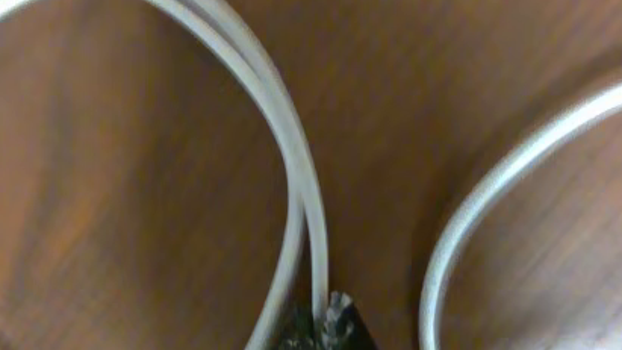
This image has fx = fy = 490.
camera to the spot at pixel (221, 105) distance pls
A: 19 cm
B: 14 cm
C: 10 cm
D: 27 cm
Answer: C
From this vantage point, how far off is the spot at pixel (265, 243)?
A: 10 cm
B: 7 cm
Answer: A
What's the depth of the spot at pixel (489, 241) in this frame?
A: 9 cm
B: 16 cm
C: 5 cm
Answer: A
Does the spot at pixel (376, 317) fall at a range of less than 6 cm from the camera?
A: Yes
B: No
Answer: B
How far into the scene is the spot at pixel (401, 152), counting from the camera?
A: 4 cm
B: 19 cm
C: 2 cm
D: 9 cm
Answer: D
